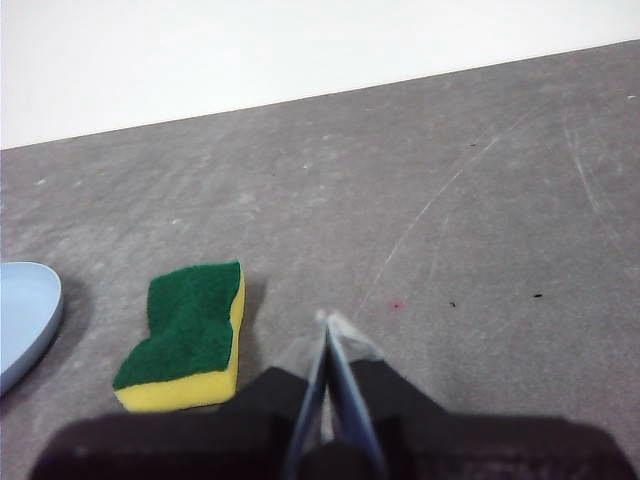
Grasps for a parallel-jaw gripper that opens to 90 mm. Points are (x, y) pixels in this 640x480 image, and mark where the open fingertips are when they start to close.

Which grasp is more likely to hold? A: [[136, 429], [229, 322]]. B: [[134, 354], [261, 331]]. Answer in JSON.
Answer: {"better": "B", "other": "finger_hits_object"}

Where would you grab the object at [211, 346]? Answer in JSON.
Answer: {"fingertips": [[117, 403], [252, 339]]}

